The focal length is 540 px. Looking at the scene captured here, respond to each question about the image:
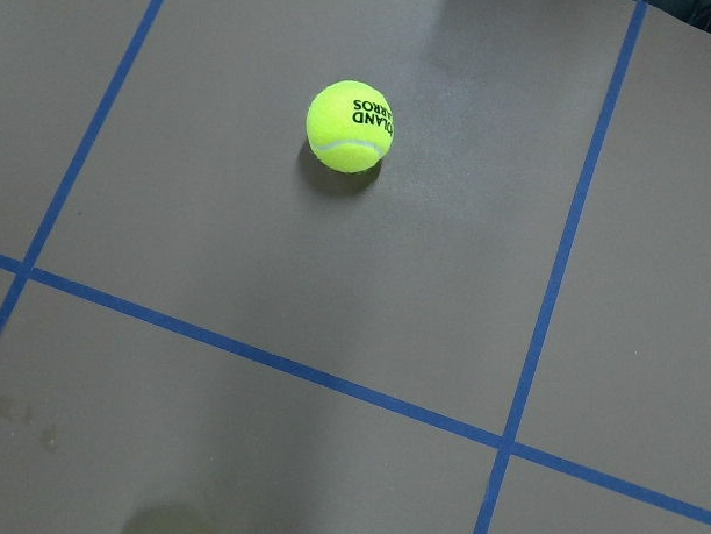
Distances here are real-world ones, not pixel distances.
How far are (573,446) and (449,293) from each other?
0.494 ft

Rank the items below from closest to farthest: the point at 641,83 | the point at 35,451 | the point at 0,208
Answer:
1. the point at 35,451
2. the point at 0,208
3. the point at 641,83

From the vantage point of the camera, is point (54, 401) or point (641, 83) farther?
point (641, 83)

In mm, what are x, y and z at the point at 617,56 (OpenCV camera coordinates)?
(231, -186, 471)

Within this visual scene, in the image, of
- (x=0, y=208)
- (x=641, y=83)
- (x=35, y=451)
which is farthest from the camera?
(x=641, y=83)

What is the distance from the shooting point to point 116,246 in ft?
1.41

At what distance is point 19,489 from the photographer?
15.58 inches

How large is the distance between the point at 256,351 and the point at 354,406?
88mm

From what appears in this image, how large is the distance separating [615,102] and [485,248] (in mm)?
176

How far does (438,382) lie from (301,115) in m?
0.25

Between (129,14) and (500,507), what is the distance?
50.8 cm

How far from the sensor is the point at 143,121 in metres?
0.45

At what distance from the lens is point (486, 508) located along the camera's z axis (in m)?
0.41

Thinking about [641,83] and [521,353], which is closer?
[521,353]

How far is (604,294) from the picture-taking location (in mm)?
436

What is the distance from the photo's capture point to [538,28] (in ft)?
1.55

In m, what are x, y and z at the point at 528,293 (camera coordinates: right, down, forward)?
(0.140, 0.022, 0.434)

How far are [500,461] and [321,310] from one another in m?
0.18

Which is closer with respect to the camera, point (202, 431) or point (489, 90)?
point (202, 431)

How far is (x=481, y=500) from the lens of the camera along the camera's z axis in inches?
15.97

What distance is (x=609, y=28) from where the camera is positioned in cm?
47.6

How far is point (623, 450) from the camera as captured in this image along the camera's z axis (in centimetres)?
41.5

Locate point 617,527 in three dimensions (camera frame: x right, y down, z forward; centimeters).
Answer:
(19.9, 19.7, 40.5)
